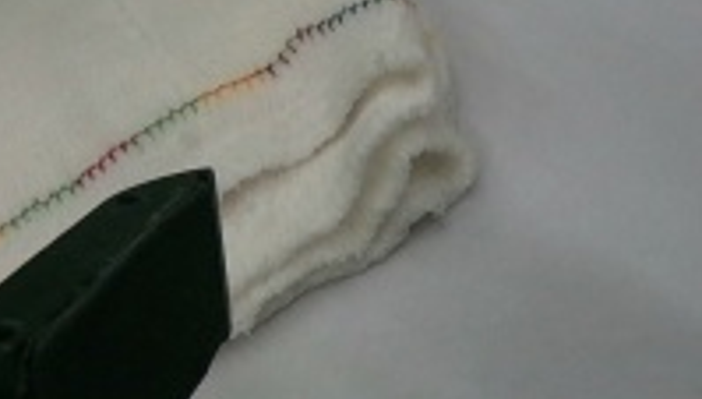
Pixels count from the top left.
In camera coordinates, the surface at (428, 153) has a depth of 146 mm.
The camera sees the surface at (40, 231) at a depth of 166 mm.
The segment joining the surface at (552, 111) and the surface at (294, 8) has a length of 61 mm.
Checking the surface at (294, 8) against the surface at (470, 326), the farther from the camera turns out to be the surface at (294, 8).
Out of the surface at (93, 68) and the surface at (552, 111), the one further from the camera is the surface at (93, 68).
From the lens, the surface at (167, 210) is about 85 mm away.
